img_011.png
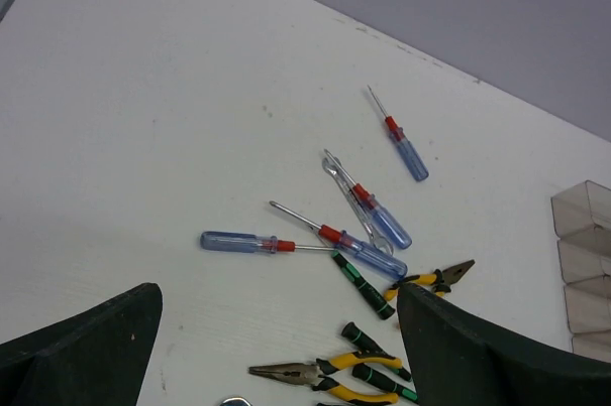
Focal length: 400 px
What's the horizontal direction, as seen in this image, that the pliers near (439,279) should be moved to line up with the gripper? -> left
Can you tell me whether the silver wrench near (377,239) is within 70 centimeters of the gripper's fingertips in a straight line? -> yes
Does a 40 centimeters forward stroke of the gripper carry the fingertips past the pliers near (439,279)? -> yes
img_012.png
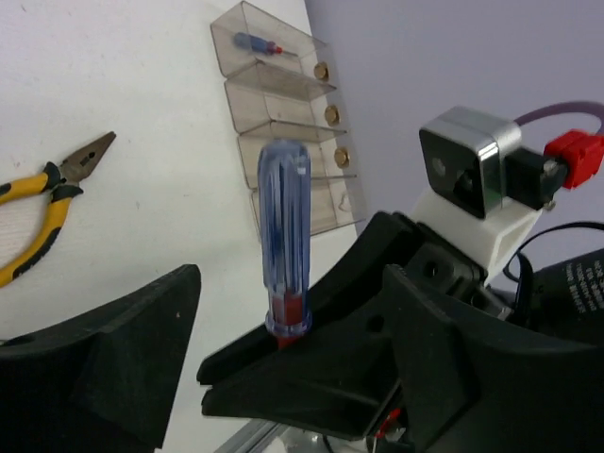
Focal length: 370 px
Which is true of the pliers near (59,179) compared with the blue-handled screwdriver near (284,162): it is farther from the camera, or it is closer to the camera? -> farther
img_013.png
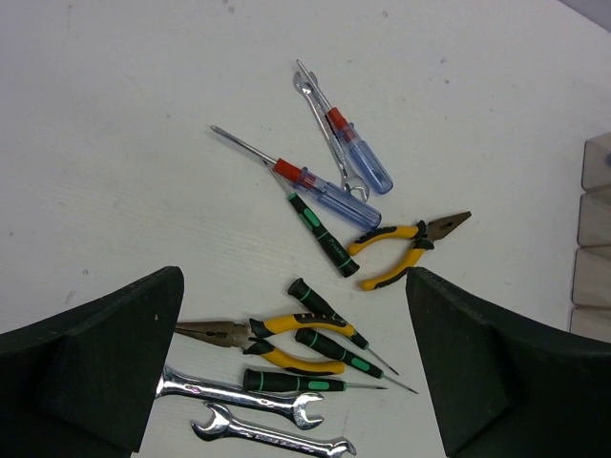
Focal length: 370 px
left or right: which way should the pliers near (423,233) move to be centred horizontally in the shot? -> left
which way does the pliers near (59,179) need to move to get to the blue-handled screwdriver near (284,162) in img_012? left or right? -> right
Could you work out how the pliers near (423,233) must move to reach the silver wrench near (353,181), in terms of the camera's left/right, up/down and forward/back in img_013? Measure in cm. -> left: 7.5 centimeters / up: 5.4 centimeters / back: 0.7 centimeters
